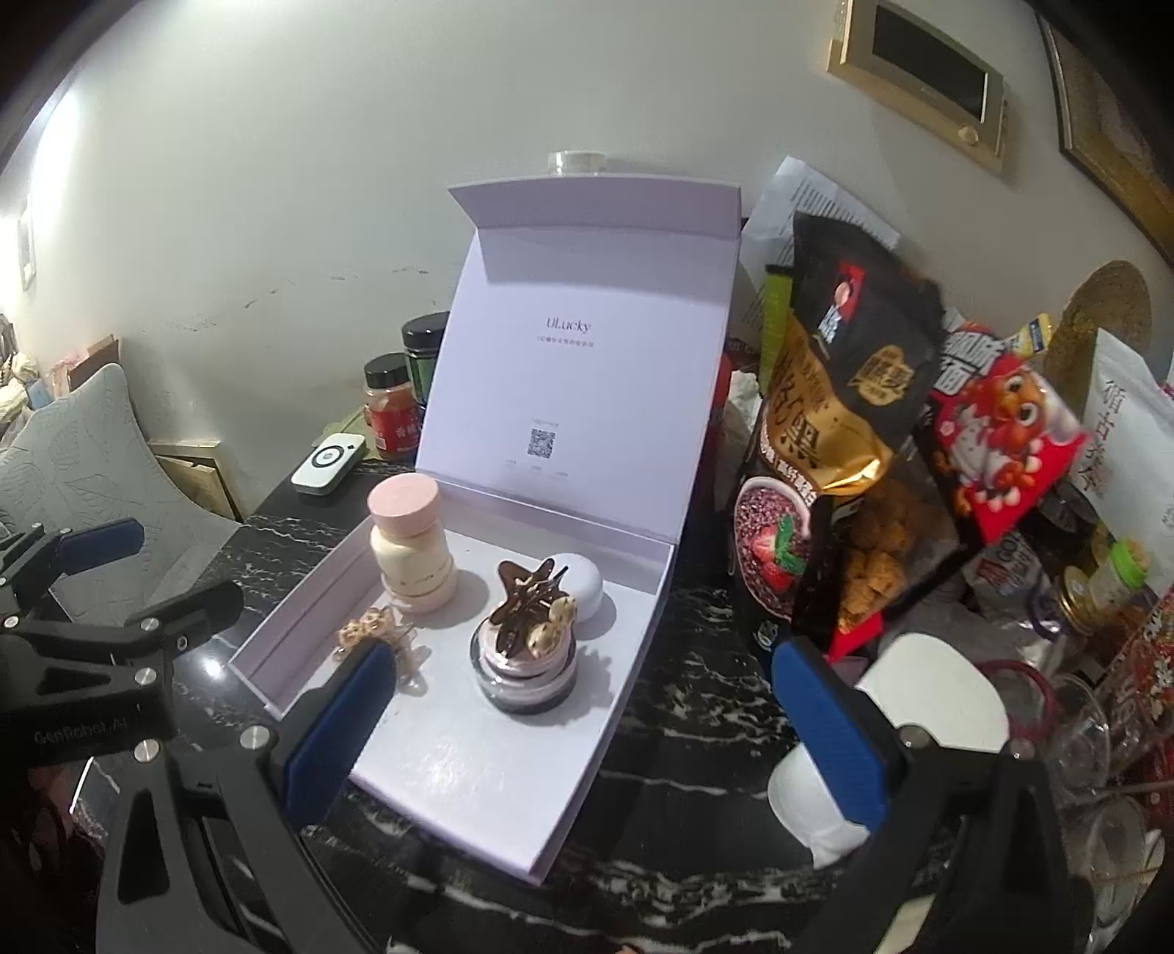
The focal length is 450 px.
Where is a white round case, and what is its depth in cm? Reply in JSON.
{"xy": [584, 584], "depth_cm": 29.9}
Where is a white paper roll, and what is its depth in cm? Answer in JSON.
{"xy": [935, 691], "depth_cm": 13.0}
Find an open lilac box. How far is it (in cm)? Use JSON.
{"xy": [520, 777], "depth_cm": 22.7}
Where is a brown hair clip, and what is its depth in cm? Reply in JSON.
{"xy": [533, 602], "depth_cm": 23.9}
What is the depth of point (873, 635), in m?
0.196
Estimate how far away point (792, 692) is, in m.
0.096
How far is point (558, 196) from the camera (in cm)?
27.4
